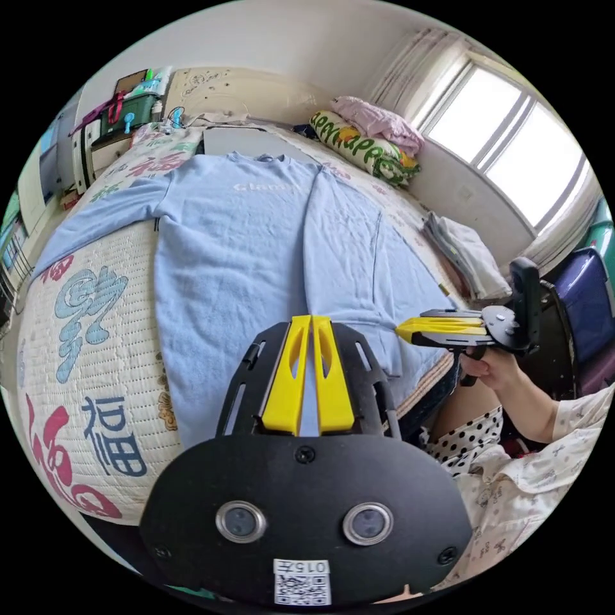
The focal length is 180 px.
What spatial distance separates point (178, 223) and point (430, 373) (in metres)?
0.566

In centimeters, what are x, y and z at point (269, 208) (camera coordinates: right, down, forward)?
(-8.8, -23.4, 35.5)

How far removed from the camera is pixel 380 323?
0.304 metres

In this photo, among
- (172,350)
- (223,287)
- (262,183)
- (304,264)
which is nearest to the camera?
(172,350)

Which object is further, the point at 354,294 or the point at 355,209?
the point at 355,209

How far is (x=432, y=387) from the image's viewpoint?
0.307 metres

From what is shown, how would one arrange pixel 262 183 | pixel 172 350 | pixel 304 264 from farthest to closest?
1. pixel 262 183
2. pixel 304 264
3. pixel 172 350

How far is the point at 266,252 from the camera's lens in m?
0.289

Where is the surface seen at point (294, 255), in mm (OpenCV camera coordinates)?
(-26, -104, 308)

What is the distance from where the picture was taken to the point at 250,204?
1.125 feet

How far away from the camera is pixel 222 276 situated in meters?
0.238

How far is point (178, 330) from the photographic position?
0.623 ft

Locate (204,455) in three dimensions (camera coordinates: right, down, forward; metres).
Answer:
(-0.035, 0.046, 0.042)

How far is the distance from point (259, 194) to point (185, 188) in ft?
0.619

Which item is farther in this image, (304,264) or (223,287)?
(304,264)

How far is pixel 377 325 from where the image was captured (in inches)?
11.78

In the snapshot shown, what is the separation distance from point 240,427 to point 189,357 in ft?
0.545

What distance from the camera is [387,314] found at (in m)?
0.318

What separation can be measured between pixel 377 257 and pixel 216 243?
1.149 ft

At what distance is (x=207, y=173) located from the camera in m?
0.362

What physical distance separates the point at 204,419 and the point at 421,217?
146.2 centimetres

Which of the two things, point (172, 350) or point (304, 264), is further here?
point (304, 264)

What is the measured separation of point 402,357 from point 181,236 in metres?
0.427
